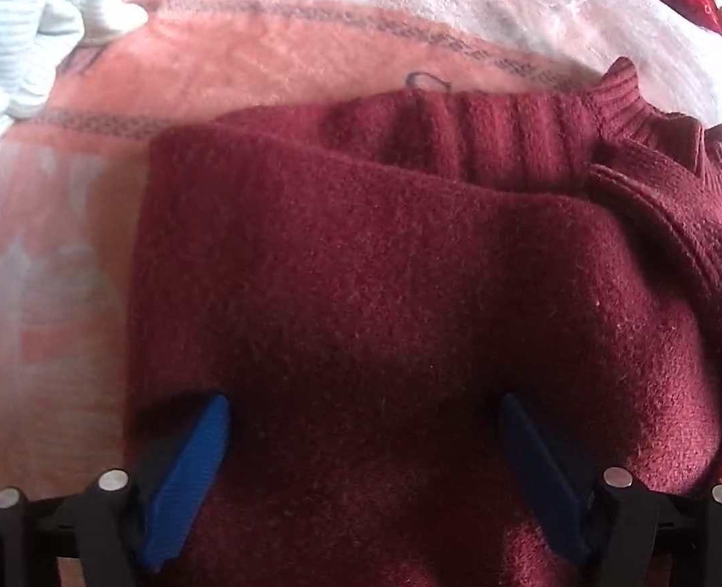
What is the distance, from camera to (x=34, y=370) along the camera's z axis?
11.1 cm

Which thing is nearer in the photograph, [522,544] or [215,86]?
[522,544]

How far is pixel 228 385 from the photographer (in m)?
0.108

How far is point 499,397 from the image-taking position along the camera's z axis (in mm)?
108

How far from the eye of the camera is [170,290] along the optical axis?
0.114m

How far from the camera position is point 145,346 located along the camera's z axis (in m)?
0.110

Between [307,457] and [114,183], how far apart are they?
12.4cm

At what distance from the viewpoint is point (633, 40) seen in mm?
225

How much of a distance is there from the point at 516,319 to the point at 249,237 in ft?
0.258

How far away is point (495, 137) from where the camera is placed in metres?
0.144

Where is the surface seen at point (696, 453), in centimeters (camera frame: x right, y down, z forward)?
(10.2, 5.0, 8.9)

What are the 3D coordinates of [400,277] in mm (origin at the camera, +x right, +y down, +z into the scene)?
(11, -4, 113)

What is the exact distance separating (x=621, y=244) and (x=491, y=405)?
63 millimetres

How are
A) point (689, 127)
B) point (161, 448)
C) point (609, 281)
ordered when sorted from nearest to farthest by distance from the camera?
point (161, 448)
point (609, 281)
point (689, 127)

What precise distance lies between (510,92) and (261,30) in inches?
4.95

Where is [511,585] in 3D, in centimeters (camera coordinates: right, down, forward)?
(4.1, 8.1, 8.8)

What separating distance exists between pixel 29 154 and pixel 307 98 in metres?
0.138

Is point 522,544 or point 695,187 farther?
point 695,187

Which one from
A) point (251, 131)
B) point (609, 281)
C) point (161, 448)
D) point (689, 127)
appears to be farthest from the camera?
point (689, 127)

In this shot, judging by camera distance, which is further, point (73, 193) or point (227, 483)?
point (73, 193)

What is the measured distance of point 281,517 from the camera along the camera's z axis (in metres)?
0.097

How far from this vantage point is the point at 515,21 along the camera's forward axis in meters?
0.199

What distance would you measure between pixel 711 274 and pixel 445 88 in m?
0.132
